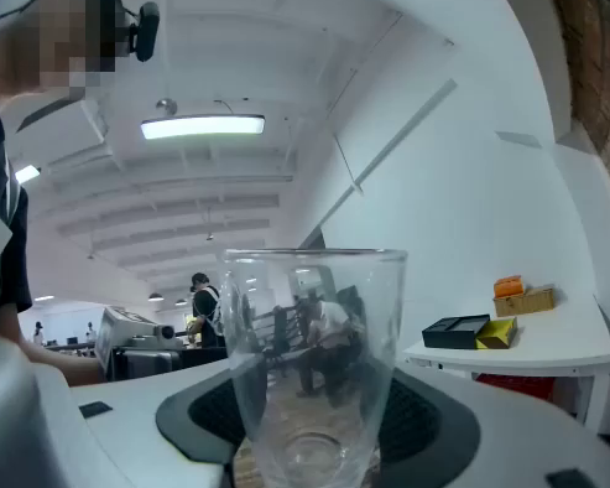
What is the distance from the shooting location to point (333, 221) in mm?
2375

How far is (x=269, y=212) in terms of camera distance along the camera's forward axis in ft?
15.44

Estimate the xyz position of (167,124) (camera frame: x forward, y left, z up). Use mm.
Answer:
(1441, 1324, 1167)

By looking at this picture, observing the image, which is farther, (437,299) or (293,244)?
(293,244)

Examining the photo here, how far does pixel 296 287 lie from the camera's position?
0.198 feet

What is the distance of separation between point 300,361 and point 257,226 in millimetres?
5191

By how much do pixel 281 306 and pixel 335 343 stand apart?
0.02 metres

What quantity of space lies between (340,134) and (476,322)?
2.05 m

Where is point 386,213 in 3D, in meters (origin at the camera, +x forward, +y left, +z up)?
(1.522, -0.700, 0.270)

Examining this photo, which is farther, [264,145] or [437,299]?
[264,145]

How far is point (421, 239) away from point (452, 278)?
0.35 meters

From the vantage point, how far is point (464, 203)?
0.90m

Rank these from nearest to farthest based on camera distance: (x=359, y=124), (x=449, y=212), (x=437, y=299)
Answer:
(x=449, y=212)
(x=437, y=299)
(x=359, y=124)

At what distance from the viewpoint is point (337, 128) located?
6.338ft

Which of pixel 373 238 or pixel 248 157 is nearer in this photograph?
pixel 373 238

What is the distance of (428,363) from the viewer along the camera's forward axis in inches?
24.52

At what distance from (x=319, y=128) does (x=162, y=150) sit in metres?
2.30

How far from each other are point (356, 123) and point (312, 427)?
6.799 ft

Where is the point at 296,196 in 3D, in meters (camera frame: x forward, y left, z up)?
(3.288, 0.157, 0.847)

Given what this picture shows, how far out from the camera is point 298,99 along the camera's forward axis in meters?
1.82

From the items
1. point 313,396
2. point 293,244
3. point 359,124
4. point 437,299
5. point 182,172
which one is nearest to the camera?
point 313,396

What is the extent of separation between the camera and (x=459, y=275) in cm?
95.5

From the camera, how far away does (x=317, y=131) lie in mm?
2317
